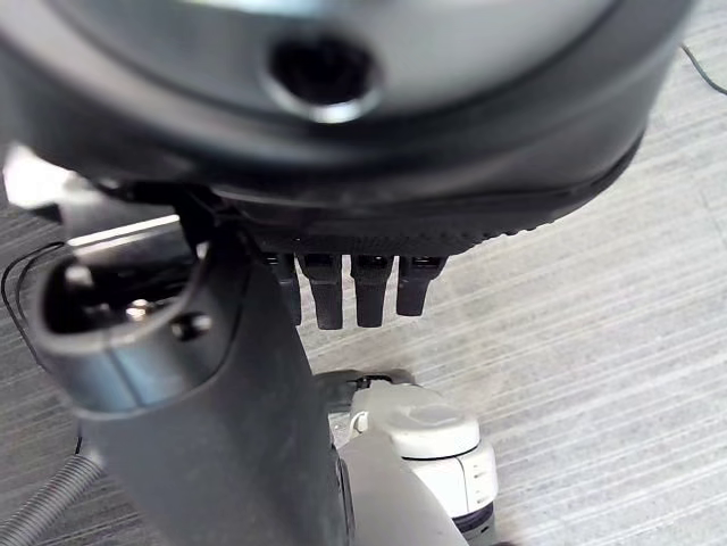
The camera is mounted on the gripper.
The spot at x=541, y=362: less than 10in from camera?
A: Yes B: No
B
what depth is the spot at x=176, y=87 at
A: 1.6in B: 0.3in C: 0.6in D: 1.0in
A
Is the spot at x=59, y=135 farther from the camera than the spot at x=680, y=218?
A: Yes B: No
B
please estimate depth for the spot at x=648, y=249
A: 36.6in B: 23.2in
B
